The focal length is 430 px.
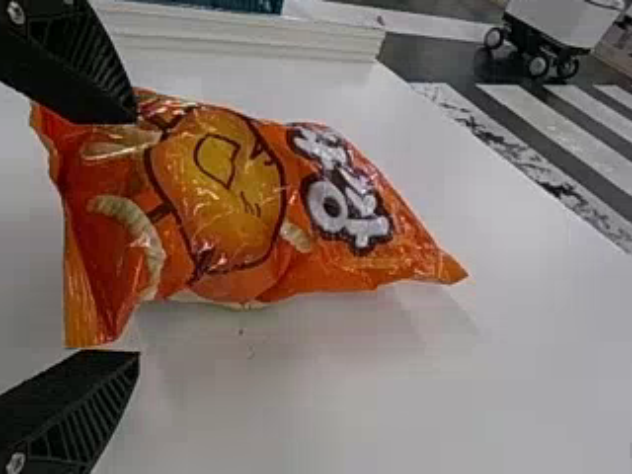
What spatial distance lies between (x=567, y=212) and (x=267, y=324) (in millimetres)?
356

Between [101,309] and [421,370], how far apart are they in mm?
179

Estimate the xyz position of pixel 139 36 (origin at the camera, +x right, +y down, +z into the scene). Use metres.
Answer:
(-0.180, -0.204, 0.425)

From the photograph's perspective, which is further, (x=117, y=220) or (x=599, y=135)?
(x=599, y=135)

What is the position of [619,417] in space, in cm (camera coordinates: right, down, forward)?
(18.7, 11.2, 27.2)

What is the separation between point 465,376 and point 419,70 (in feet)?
10.21

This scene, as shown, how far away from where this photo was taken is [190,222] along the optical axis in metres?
0.18

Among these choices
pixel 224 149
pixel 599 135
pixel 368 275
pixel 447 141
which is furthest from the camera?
pixel 599 135

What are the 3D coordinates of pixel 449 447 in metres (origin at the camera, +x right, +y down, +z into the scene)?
(0.068, 0.108, 0.223)

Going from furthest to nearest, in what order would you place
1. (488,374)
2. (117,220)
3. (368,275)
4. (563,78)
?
(563,78) > (488,374) > (368,275) > (117,220)

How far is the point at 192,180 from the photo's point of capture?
182 mm

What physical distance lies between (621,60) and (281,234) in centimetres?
647.5

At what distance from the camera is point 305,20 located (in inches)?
20.51

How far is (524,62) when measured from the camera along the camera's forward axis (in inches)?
162.27

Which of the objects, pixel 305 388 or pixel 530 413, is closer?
pixel 305 388

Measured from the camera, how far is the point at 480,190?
1.393 feet

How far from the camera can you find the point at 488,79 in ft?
11.04

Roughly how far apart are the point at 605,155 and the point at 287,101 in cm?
318.9

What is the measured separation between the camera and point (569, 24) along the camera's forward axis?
137.07 inches

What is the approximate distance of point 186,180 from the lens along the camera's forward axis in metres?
0.18

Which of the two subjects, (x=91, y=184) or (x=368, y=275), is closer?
(x=91, y=184)

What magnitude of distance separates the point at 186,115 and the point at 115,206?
56 millimetres

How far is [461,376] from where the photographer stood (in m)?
0.26
